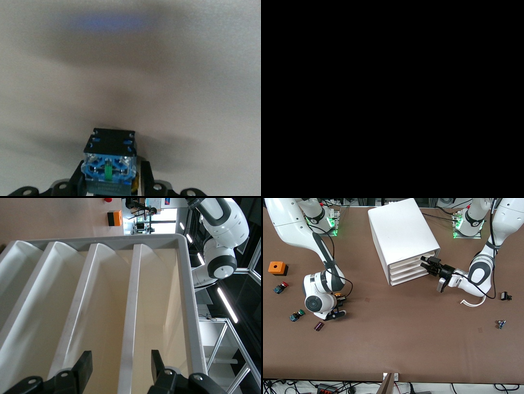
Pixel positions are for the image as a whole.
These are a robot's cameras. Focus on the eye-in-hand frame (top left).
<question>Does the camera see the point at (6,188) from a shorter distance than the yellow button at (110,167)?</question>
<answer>No</answer>
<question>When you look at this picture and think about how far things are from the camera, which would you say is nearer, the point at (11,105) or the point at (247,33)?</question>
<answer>The point at (247,33)</answer>
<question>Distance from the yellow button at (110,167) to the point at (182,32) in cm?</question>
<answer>9.6 centimeters</answer>
